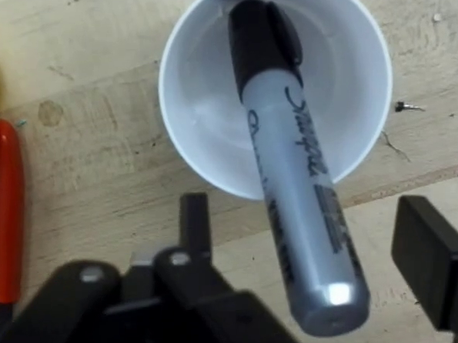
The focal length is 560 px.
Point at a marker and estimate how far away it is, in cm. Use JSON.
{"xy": [299, 146], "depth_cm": 16.9}
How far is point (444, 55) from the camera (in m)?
0.252
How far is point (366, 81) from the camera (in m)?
0.183
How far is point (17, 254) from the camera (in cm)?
27.4
